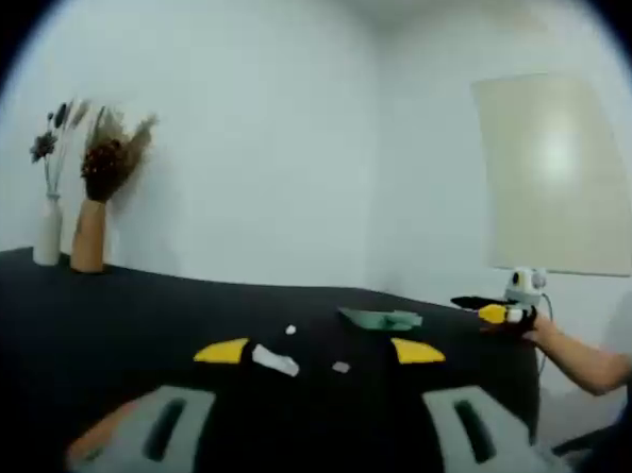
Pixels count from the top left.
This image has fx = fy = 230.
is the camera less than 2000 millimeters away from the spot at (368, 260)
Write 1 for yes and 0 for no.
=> 1
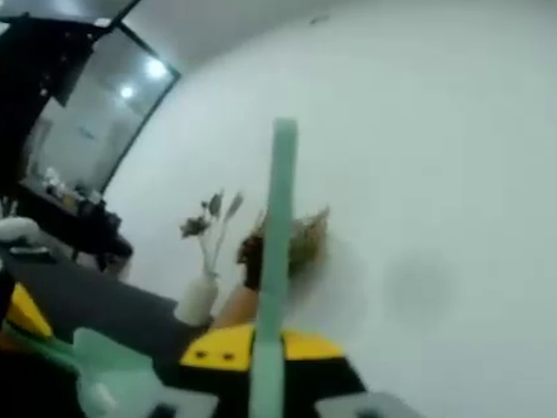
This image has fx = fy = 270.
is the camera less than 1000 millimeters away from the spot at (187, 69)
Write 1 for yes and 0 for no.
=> 0
